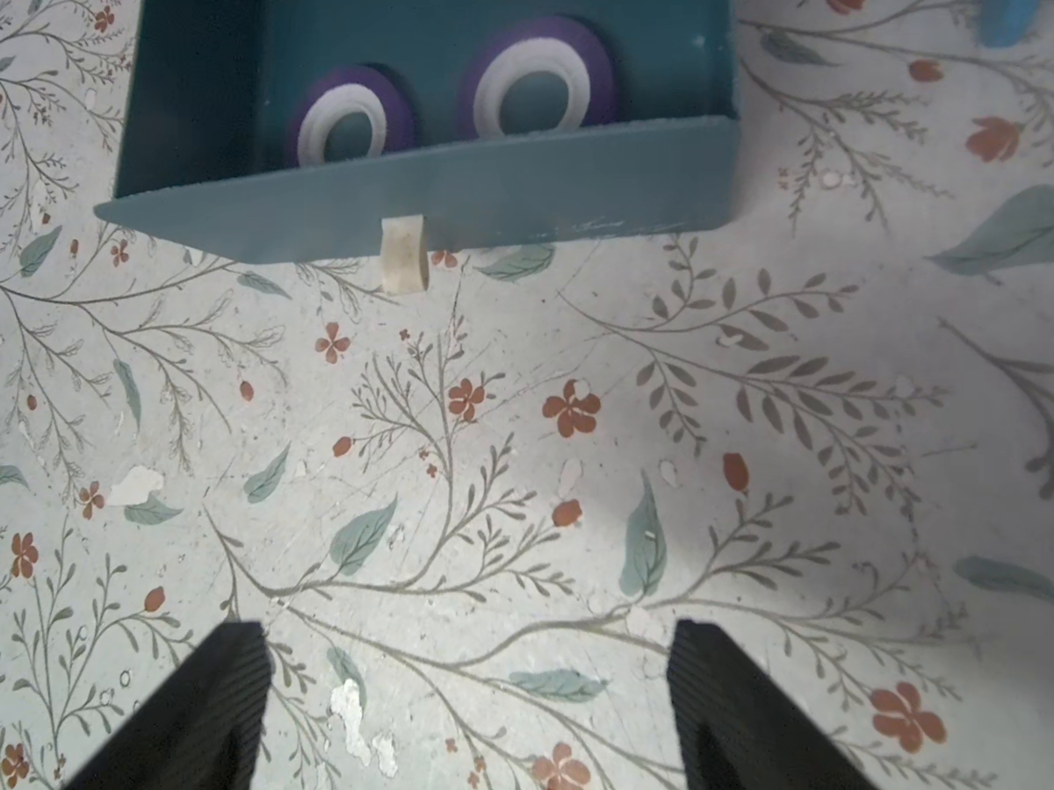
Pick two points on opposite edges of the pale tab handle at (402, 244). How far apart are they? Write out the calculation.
True size: about 2.1 cm
Opposite edges: (400, 217), (406, 292)
Size in the image = sqrt((406 - 400)^2 + (292 - 217)^2) = 75 px
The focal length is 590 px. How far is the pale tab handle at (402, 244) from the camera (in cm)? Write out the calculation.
Distance from the camera = focal length * true size / size in the image = 590 * 2.1 / 75 = 16.5 cm
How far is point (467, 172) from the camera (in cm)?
14.7
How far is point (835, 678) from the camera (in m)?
0.150
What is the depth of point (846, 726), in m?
0.147
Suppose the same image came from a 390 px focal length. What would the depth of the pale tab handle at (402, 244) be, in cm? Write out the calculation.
Distance from the camera = focal length * true size / size in the image = 390 * 2.1 / 75 = 10.9 cm
